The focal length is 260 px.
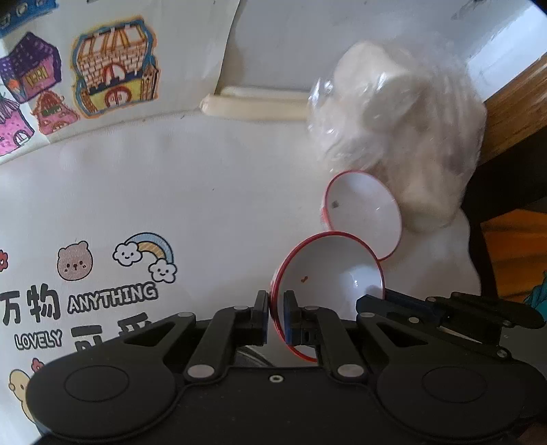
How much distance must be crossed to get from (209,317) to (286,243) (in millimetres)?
97

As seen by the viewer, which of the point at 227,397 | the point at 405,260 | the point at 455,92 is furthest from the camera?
the point at 405,260

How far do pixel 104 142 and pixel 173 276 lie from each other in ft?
0.510

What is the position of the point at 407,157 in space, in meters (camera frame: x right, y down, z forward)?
(0.129, -0.078, 0.220)

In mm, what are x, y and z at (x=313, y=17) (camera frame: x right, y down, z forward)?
(35, -201, 169)

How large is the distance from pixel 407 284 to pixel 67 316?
0.353 meters

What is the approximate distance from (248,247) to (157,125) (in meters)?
0.157

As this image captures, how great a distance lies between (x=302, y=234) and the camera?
0.244 m

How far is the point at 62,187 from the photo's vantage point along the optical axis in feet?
0.591

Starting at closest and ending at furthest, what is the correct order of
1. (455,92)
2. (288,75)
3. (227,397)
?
(227,397), (455,92), (288,75)

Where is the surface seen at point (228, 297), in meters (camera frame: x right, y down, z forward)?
(-0.040, 0.051, 0.209)

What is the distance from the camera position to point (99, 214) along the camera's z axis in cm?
18.9

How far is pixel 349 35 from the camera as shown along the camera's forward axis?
19.2 centimetres

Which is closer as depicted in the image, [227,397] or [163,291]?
[227,397]

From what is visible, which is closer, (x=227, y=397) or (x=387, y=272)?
(x=227, y=397)

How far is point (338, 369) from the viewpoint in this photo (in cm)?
5.9

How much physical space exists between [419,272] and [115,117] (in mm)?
388

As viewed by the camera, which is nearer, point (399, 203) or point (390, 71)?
point (390, 71)

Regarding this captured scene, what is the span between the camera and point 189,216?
21.6 centimetres

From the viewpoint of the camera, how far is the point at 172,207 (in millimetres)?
213

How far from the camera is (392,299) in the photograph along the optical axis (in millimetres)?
174

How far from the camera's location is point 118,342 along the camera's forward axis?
0.211ft

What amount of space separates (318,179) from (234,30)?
0.175m
